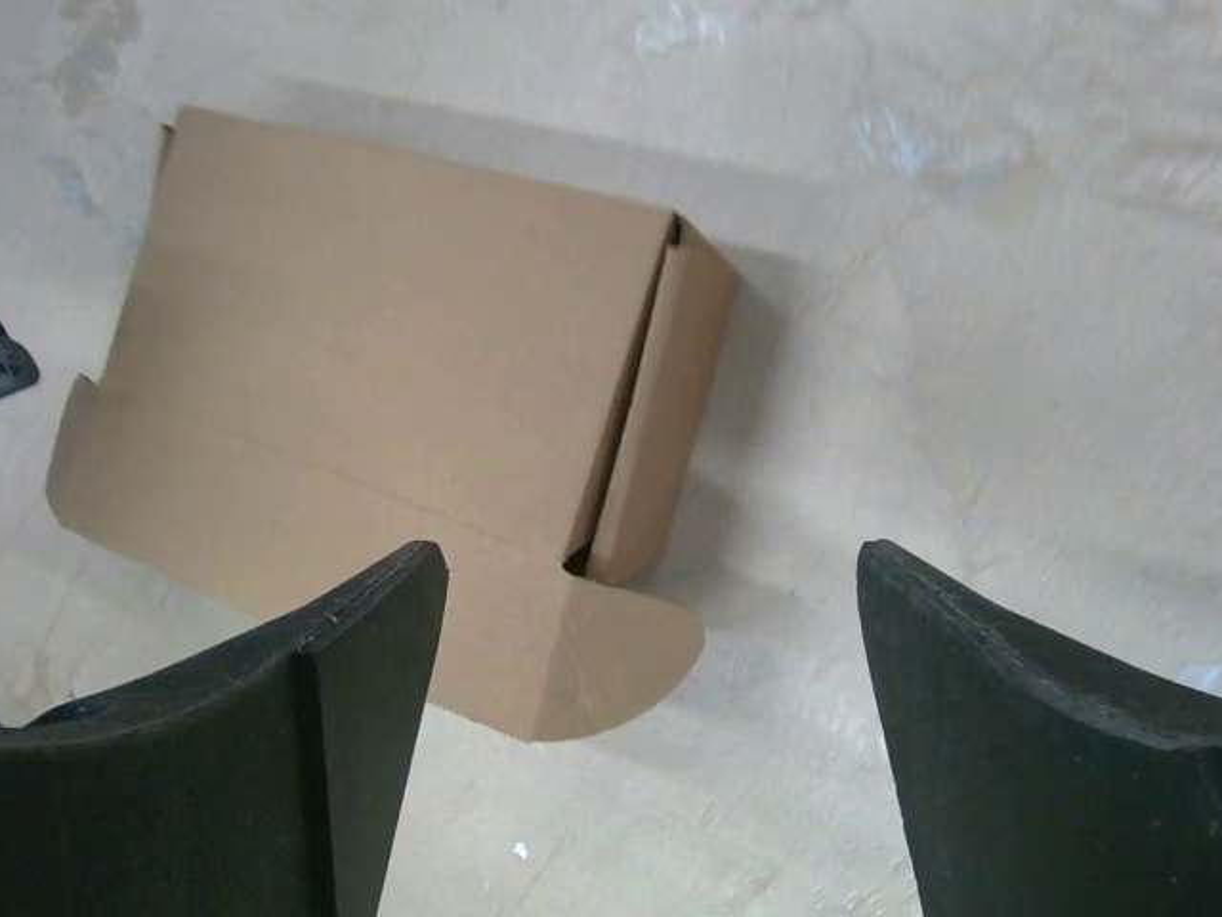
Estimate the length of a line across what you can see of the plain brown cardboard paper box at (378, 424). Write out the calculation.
Real span ~ 18.4 cm
Opposite edges: (106, 364), (678, 492)
Apparent span = sqrt((678 - 106)**2 + (492 - 364)**2) = 586 px
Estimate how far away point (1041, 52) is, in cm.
21.4
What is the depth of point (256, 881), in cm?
8.1
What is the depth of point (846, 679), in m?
0.245
